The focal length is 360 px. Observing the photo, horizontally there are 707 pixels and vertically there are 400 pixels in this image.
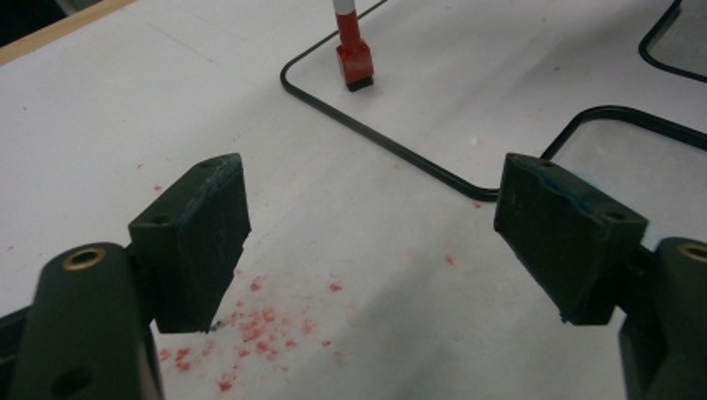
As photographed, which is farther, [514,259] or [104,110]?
[104,110]

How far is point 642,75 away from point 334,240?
0.580ft

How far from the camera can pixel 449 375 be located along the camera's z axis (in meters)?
0.117

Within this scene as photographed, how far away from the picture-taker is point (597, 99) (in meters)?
0.176

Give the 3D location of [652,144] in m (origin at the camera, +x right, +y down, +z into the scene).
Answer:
(0.134, -0.025, 0.160)

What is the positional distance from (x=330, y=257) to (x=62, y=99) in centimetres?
23.3

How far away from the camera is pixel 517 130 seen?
171 millimetres

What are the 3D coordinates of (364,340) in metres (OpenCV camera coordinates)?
(0.004, 0.049, 0.127)

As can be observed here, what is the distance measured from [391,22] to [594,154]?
0.500ft

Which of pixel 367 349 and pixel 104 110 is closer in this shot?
pixel 367 349

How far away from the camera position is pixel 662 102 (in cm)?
16.9

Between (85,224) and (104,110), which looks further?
(104,110)

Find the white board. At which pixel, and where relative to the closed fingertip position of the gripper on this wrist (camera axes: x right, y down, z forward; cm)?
[100, 125], offset (-16.1, -4.2, 11.5)

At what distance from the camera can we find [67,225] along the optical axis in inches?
6.95

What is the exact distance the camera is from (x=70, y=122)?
22.9 cm

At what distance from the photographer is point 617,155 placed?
159 mm

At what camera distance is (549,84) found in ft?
0.613
